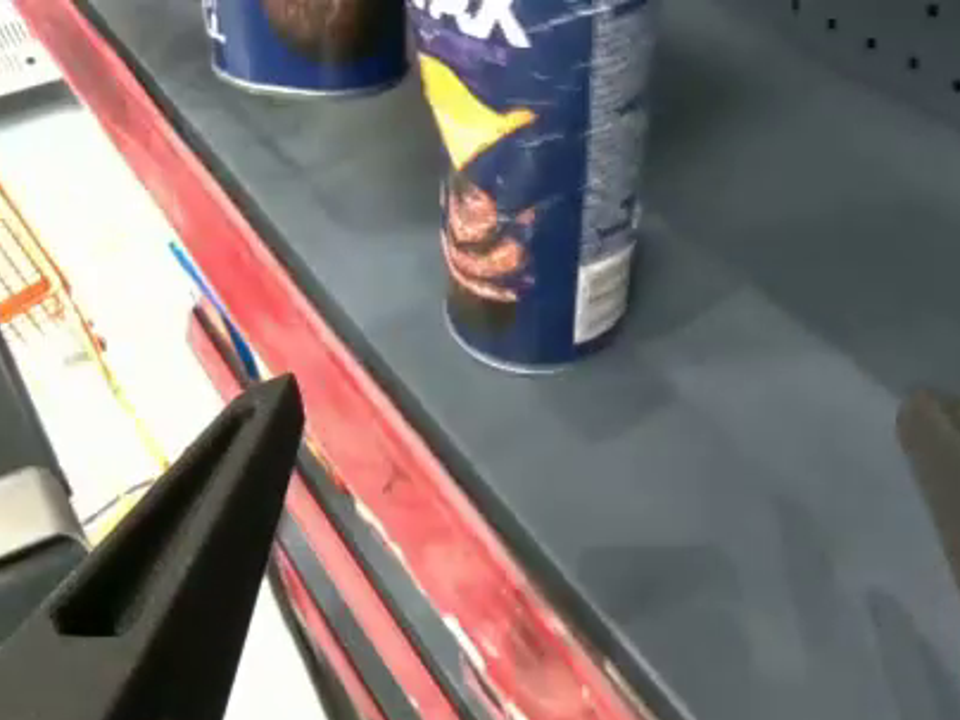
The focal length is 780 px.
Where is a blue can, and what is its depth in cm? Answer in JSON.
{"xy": [535, 62], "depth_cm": 19.8}
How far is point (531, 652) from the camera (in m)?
0.24
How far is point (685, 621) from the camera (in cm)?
23.2
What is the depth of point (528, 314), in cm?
25.7
